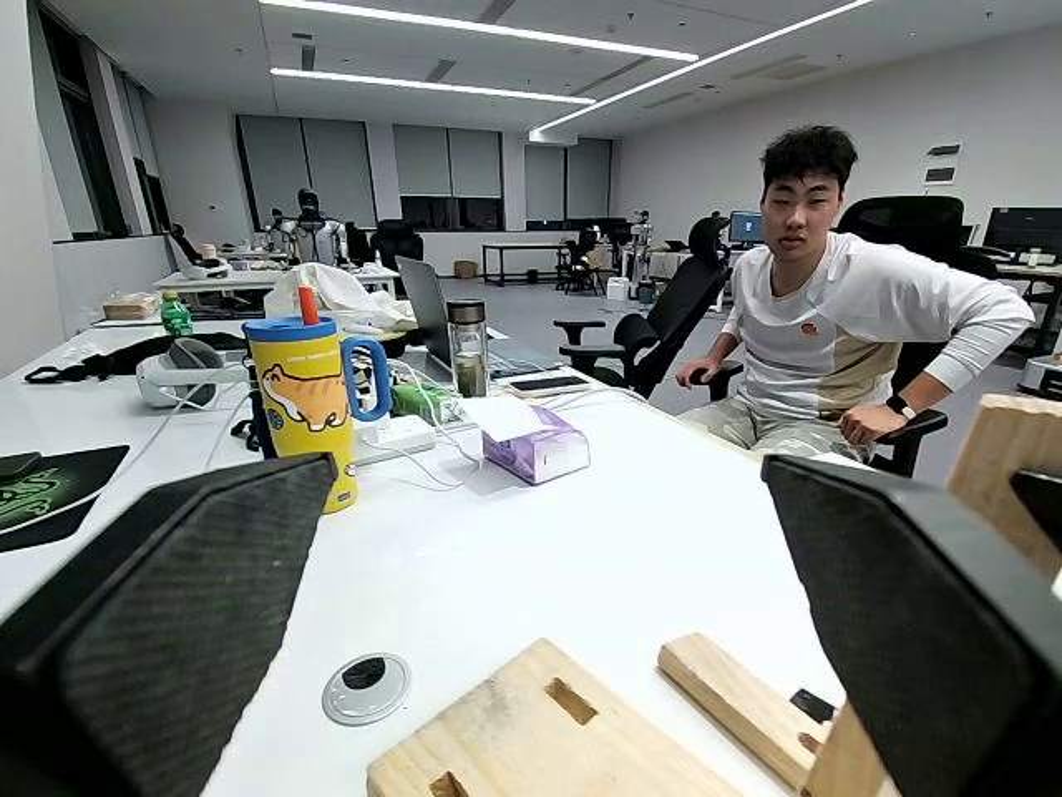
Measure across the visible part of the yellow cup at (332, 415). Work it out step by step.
Actual size ≈ 18.0 cm
Opposite edges: (310, 326), (354, 502)
Size in the image = √((354 - 310)² + (502 - 326)²) = 181 px
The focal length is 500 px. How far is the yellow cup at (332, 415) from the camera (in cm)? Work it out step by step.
Depth = focal length · actual size / size in the image = 500 · 18.0 / 181 = 49.7 cm
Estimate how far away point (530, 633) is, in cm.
36.1
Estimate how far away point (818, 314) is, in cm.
116.5
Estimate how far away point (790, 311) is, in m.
1.22
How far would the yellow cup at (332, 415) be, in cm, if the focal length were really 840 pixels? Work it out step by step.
Depth = focal length · actual size / size in the image = 840 · 18.0 / 181 = 83.5 cm
